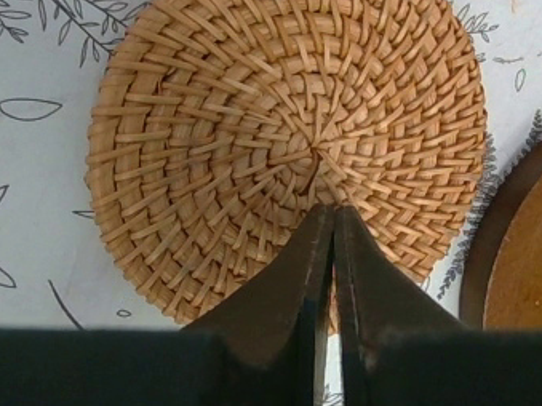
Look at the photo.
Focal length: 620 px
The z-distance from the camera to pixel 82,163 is 5.4 inches.
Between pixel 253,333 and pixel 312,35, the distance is 3.1 inches.
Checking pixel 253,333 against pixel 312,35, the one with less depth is pixel 253,333.
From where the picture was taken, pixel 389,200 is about 6.0 inches away.
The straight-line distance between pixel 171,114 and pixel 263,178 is 1.0 inches.
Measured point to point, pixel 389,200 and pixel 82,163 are 2.8 inches apart.
